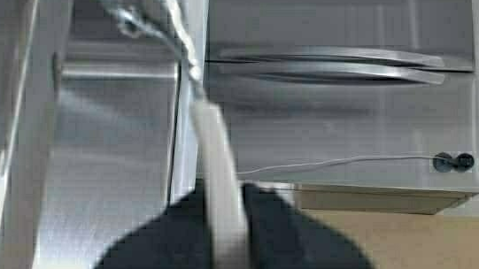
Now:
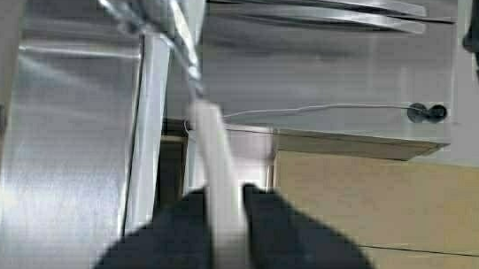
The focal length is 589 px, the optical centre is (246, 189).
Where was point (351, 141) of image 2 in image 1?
[375, 195]
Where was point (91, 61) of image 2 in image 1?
[127, 87]
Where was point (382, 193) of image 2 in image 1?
[411, 249]
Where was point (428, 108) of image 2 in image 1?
[454, 157]
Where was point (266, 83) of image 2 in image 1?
[285, 140]
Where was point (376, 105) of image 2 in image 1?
[400, 157]
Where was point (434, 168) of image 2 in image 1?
[462, 221]
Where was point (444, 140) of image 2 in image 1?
[473, 189]
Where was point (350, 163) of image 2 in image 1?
[374, 219]
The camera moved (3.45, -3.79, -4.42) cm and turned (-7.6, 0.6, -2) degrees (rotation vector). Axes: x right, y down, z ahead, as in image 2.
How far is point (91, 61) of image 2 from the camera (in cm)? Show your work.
Same point in image 1: (127, 87)
Lens distortion: small
Without the rotation = (127, 87) rotated by (7.6, -0.6, 2) degrees = (122, -1)
Parallax in y = -1 - 61 = -62 px
Pixels from centre = -1 - 189 = -190 px
Depth = (focal length × move down - pixels from centre × move ahead) / parallax = (589 × (-3.79) - (-190) × (-4.42)) / (-62) = (-2232.31 - 839.8) / (-62) = -3072.11 / (-62) = 49.6 cm
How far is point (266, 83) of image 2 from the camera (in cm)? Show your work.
Same point in image 1: (285, 140)
Lens distortion: small
Without the rotation = (285, 140) rotated by (7.6, -0.6, 2) degrees = (283, 61)
Parallax in y = 61 - 83 = -22 px
Pixels from centre = 61 - 189 = -128 px
Depth = (focal length × move down - pixels from centre × move ahead) / parallax = (589 × (-3.79) - (-128) × (-4.42)) / (-22) = (-2232.31 - 565.76) / (-22) = -2798.07 / (-22) = 127.2 cm
